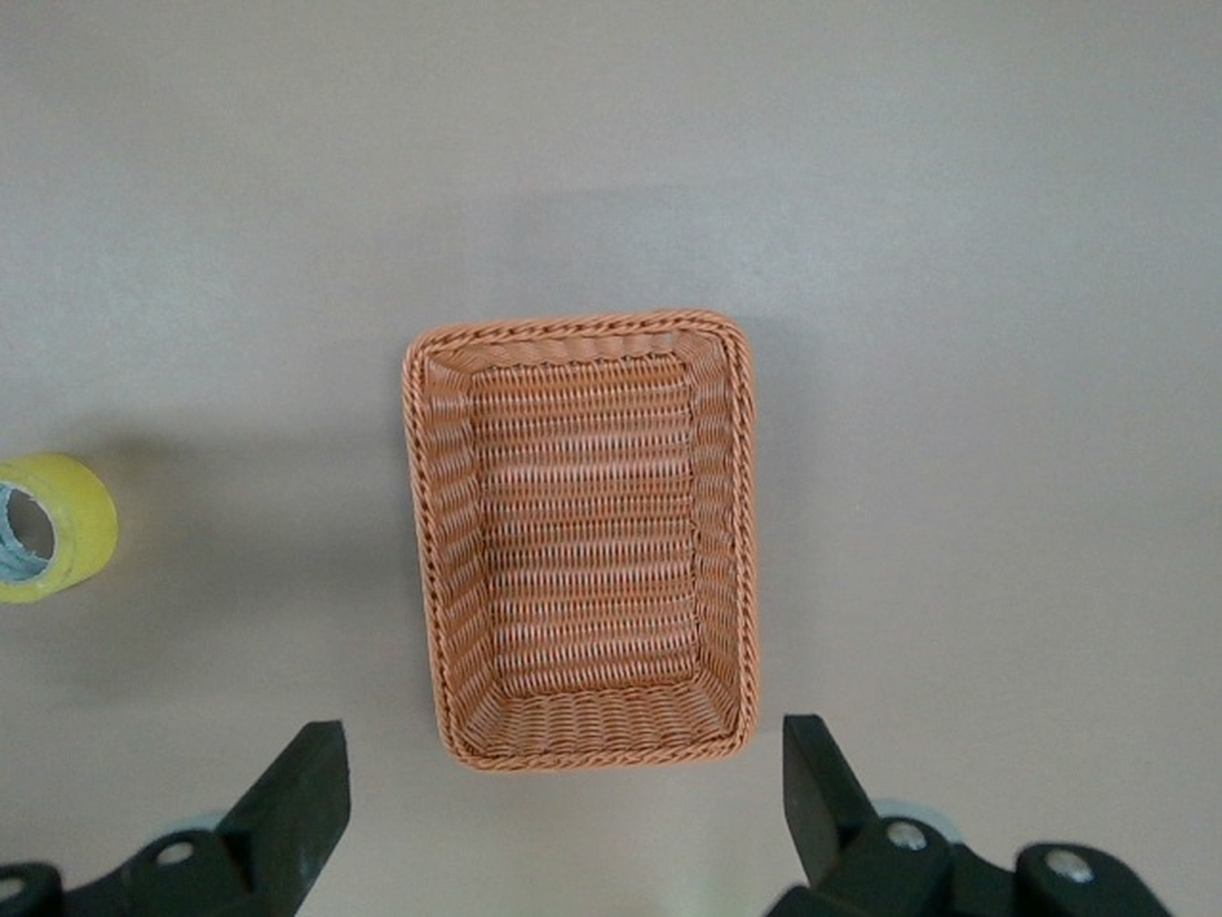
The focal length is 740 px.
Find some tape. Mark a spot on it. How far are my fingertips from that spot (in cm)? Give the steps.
Where the fingertips would meet: at (567, 730), depth: about 16.4 cm
Tape: at (79, 545), depth: about 55.7 cm
Forward = object depth - fingertip depth = 55.7 - 16.4 = 39.3 cm
Right of the fingertips: about -39.8 cm
Down from the fingertips: about 0.4 cm
Distance = sqrt(forward^2 + right^2 + down^2) = sqrt(39.3^2 + (-39.8)^2 + 0.4^2) = 55.9 cm
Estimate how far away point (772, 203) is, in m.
0.55
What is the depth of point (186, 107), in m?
0.54
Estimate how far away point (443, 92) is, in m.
0.54
